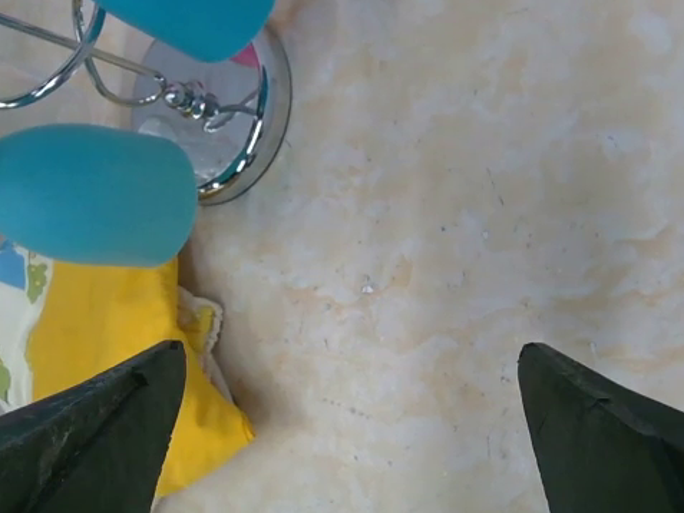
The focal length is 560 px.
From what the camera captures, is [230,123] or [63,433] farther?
[230,123]

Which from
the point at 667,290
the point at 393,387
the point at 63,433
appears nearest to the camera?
the point at 63,433

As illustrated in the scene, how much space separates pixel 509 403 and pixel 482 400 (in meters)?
0.016

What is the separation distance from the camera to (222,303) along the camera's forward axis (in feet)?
1.385

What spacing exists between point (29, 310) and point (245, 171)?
228 millimetres

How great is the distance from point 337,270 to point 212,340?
0.115m

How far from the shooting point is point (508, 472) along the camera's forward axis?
0.307 meters

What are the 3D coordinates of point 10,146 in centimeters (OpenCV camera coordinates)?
(-15.7, -5.2, 27.3)

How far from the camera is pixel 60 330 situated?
440mm

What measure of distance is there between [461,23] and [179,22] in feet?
0.536

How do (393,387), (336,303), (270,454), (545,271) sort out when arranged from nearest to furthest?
1. (545,271)
2. (393,387)
3. (336,303)
4. (270,454)

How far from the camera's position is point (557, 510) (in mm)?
119

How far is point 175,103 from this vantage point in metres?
0.415

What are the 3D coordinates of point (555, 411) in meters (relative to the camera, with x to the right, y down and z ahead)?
(0.046, 0.034, 0.119)

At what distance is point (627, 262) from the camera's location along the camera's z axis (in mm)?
279

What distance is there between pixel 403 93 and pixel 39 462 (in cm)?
30.8

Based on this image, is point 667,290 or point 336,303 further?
point 336,303

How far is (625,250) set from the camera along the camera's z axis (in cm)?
28.0

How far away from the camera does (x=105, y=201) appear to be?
29.1 cm

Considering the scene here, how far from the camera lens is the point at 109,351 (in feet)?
1.342

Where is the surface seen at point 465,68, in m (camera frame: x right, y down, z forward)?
(0.073, -0.111, 0.329)

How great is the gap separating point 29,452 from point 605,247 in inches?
10.84

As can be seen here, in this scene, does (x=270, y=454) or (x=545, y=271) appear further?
(x=270, y=454)
